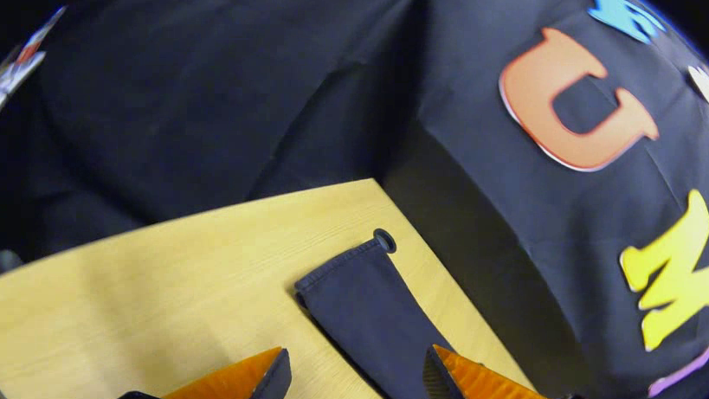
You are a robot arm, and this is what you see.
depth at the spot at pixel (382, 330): 31.7 centimeters
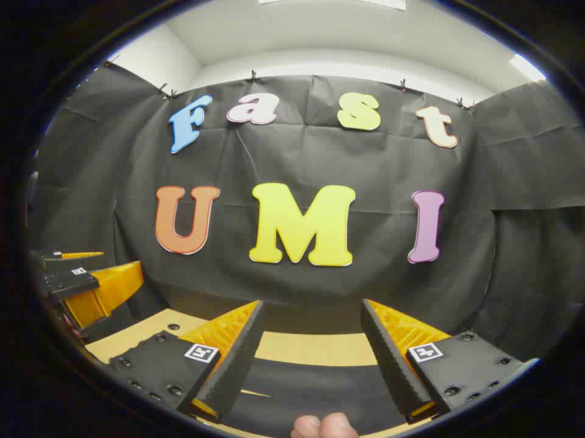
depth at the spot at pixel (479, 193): 59.3 centimeters
